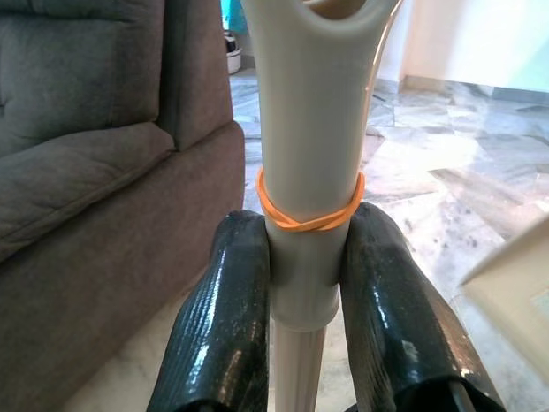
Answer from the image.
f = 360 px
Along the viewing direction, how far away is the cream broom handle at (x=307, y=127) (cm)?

6.3 cm

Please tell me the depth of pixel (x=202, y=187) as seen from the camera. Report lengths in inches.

32.8 in

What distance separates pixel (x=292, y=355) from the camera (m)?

0.117 m

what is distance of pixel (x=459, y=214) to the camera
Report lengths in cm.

128.9 cm

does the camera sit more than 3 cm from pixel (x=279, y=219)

yep

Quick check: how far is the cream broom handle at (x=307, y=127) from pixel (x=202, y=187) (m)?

0.788 m

